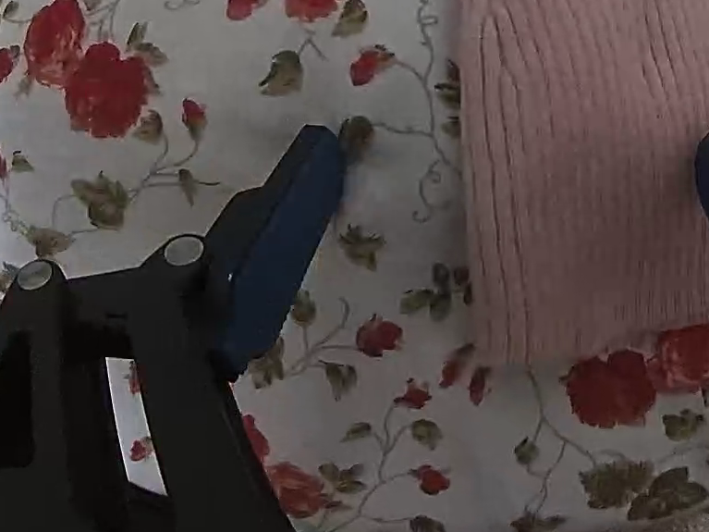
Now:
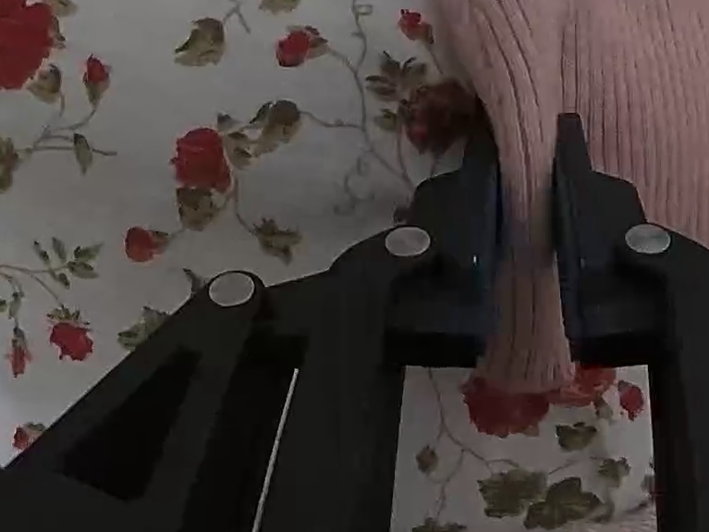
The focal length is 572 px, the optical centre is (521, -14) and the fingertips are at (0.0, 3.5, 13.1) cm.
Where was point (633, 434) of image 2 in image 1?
out of view
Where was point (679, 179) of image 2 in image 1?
out of view
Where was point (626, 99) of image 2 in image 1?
out of view
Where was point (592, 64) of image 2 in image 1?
[672, 46]
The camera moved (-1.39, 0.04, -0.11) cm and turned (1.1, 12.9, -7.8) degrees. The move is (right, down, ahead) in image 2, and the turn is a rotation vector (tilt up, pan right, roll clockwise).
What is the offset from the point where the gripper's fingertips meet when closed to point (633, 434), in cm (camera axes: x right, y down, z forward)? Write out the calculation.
In image 1: out of view, so can't triangulate
Depth by eye ≈ 11.5 cm
Right of the camera ≈ 3.0 cm
Down from the camera ≈ 11.9 cm
Offset = (right, down, depth) - fingertips = (3.0, 11.9, 11.5) - (0.0, 3.5, 13.1) = (3.0, 8.4, -1.6) cm
Between the fingers? no
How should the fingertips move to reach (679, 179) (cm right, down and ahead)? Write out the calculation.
In image 1: out of view, so can't triangulate
Depth by eye ≈ 12.3 cm
Right of the camera ≈ 3.7 cm
Down from the camera ≈ 4.4 cm
Offset = (right, down, depth) - fingertips = (3.7, 4.4, 12.3) - (0.0, 3.5, 13.1) = (3.7, 0.9, -0.8) cm
Between the fingers? maybe
